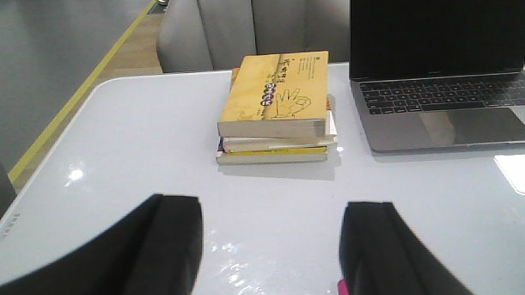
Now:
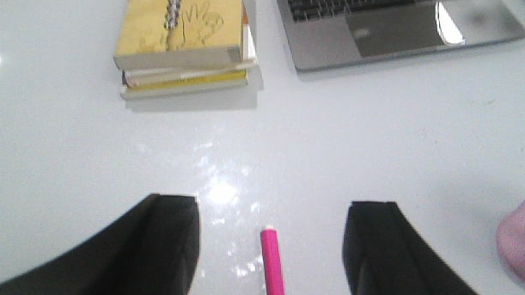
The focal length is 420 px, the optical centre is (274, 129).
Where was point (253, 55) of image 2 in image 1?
[334, 133]
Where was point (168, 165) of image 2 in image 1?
[251, 218]
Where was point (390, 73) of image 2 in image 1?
[463, 161]
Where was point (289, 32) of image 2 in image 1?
[365, 122]
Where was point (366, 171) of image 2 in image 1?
[442, 242]
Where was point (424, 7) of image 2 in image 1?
[493, 110]
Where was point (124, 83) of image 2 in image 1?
[219, 150]
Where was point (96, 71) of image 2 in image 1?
[196, 141]
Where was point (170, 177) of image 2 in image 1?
[252, 228]
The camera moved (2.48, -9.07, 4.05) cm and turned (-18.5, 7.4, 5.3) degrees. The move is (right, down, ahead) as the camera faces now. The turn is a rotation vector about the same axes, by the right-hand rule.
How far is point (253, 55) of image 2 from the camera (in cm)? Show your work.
Match in image 1: (334, 133)
Lens distortion: small
With the camera's turn undone = (334, 133) rotated by (18.5, -7.4, -5.3) degrees = (274, -10)
Parallax in y = -10 − 55 = -65 px
Pixels from centre = -10 − 129 = -139 px
Depth = (focal length × move down − pixels from centre × move ahead) ÷ parallax = (420 × (-9.07) − (-139) × 4.05) ÷ (-65) = (-3809.4 − (-562.95)) ÷ (-65) = -3246.45 ÷ (-65) = 49.9 cm
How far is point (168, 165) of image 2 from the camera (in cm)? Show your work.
Match in image 1: (251, 218)
Lens distortion: small
With the camera's turn undone = (251, 218) rotated by (18.5, -7.4, -5.3) degrees = (198, 85)
Parallax in y = 85 − 165 = -80 px
Pixels from centre = 85 − 129 = -44 px
Depth = (focal length × move down − pixels from centre × move ahead) ÷ parallax = (420 × (-9.07) − (-44) × 4.05) ÷ (-80) = (-3809.4 − (-178.2)) ÷ (-80) = -3631.2 ÷ (-80) = 45.4 cm
